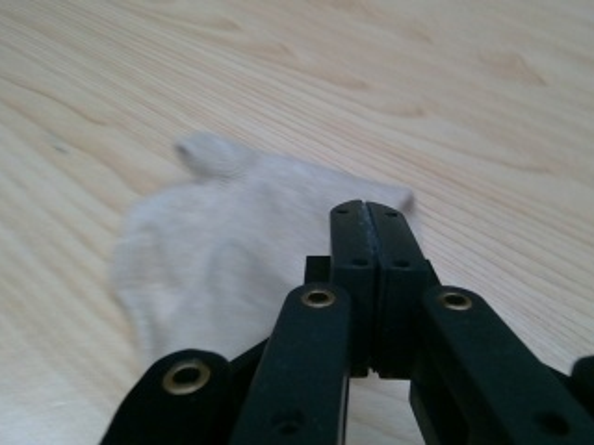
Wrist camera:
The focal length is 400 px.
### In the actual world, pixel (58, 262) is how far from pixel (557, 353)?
7.1 inches.

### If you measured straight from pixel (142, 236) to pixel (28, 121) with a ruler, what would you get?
3.7 inches.

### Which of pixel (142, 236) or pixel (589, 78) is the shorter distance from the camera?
Pixel (142, 236).

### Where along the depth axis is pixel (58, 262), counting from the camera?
6.1 inches.

